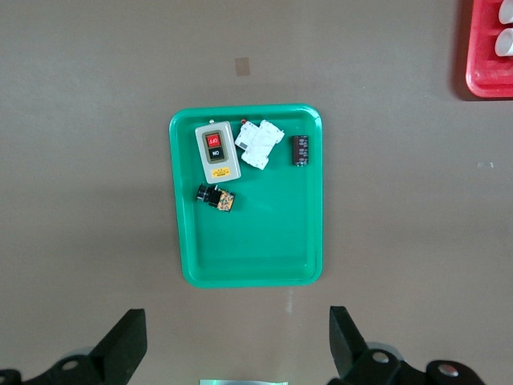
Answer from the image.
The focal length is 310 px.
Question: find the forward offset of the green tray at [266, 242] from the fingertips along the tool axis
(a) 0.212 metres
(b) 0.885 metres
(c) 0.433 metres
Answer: (c) 0.433 metres

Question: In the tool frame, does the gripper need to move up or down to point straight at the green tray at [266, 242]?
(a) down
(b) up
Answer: (a) down

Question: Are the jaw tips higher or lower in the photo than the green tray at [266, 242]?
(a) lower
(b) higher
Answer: (a) lower

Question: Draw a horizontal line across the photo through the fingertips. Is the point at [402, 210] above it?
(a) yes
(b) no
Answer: (a) yes

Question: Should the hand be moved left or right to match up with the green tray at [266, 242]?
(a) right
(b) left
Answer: (a) right

